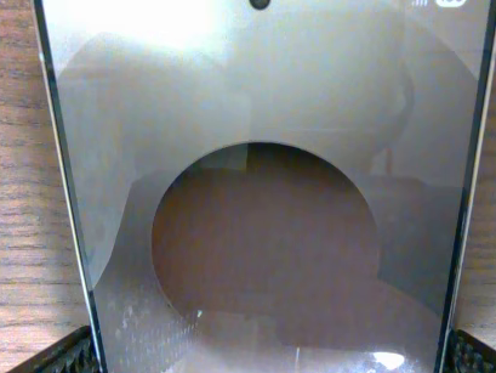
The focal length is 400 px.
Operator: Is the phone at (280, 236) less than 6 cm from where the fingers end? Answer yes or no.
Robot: Yes.
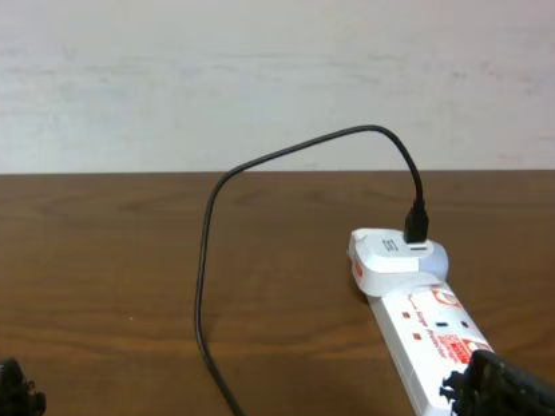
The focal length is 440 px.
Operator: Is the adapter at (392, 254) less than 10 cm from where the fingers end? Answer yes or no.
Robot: No.
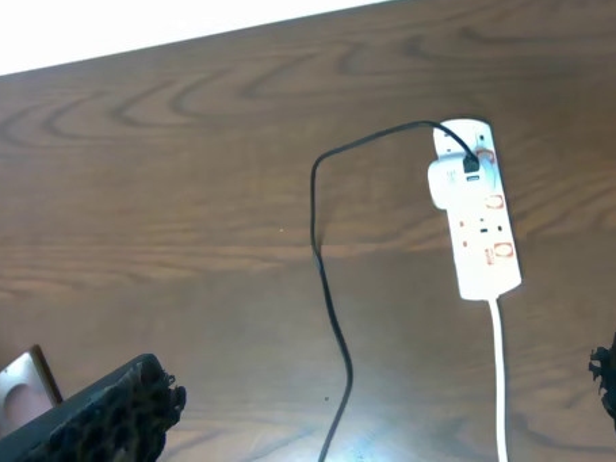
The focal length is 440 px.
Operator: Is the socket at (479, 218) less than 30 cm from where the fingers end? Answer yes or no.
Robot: No.
